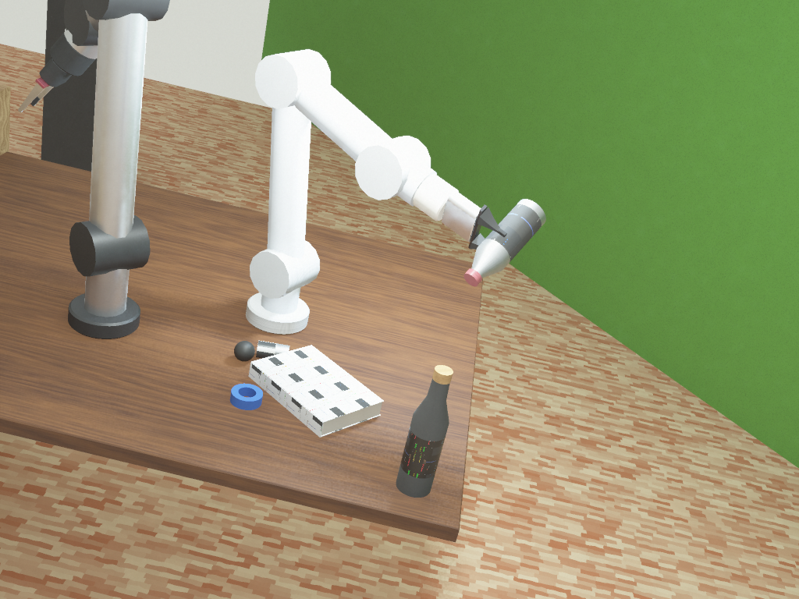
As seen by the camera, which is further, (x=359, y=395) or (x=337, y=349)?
(x=337, y=349)

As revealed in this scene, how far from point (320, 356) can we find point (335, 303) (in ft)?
0.982

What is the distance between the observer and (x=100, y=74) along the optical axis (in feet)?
5.376

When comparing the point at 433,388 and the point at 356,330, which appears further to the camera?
the point at 356,330

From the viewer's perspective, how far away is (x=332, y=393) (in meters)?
1.762

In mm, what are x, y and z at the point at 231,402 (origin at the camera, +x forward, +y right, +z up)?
(1725, -300, -183)

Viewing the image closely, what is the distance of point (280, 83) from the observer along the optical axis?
177.7 cm

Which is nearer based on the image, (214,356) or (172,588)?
(214,356)

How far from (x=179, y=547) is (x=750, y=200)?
94.51 inches

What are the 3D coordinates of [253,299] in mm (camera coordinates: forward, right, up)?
(2013, -303, 1)

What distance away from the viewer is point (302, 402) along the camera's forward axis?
1.715 meters

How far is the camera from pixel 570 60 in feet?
13.989

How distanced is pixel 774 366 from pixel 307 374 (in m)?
2.405

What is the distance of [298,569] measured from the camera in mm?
2590

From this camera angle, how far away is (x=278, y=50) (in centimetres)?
628.5

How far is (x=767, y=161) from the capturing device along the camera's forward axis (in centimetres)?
354.7

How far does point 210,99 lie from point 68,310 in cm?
445.1

